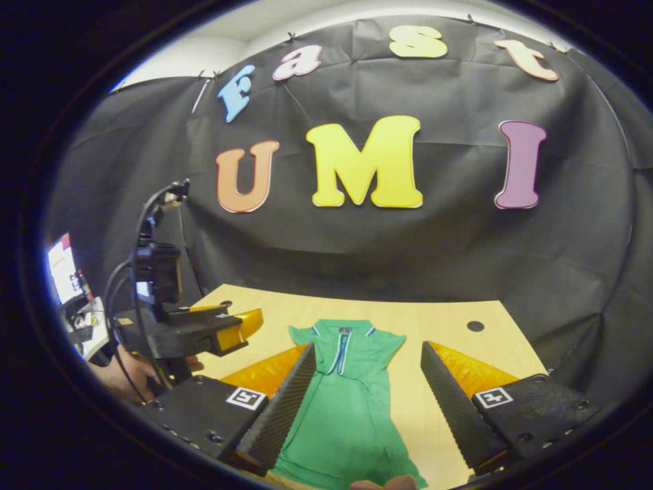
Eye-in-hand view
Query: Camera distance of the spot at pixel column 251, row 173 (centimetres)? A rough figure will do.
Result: It's about 75 centimetres away.
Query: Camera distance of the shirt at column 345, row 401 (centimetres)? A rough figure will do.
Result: It's about 33 centimetres away.
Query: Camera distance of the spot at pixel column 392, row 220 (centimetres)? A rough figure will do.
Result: It's about 61 centimetres away.
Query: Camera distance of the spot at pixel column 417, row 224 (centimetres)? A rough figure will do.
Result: It's about 58 centimetres away.
